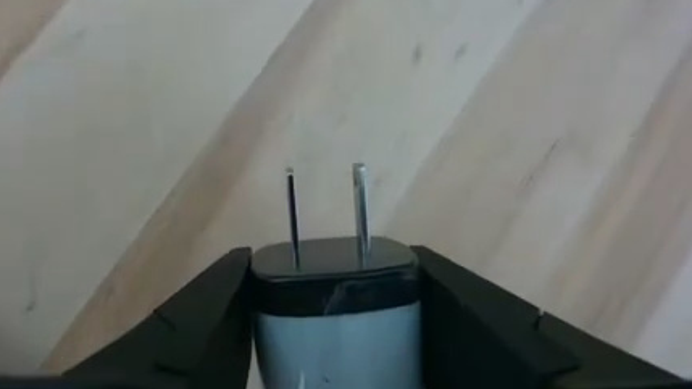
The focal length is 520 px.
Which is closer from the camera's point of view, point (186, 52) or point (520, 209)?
point (186, 52)

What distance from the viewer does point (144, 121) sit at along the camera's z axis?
11.0 centimetres

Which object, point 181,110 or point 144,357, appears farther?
point 181,110

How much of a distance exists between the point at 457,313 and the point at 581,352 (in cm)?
1.9

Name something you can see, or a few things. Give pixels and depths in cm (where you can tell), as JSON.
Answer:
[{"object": "prongs", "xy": [362, 210]}, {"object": "small plug adapter", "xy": [337, 349], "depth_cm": 8.5}]

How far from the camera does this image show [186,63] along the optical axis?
113 millimetres

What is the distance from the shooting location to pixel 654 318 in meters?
0.150

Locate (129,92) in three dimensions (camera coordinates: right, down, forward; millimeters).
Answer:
(-47, -22, 109)

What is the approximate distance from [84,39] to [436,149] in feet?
0.279

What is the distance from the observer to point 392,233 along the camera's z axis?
0.128 m

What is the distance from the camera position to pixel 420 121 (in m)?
0.129

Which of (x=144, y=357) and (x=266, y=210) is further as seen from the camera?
(x=266, y=210)

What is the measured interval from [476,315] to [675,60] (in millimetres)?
115

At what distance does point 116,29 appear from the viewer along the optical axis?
10.8cm

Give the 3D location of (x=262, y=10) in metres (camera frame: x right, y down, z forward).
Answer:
(-0.019, -0.042, 0.117)

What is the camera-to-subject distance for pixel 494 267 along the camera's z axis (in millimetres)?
136

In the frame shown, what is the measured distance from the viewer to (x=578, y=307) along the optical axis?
5.63 inches

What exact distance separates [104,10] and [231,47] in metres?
0.029
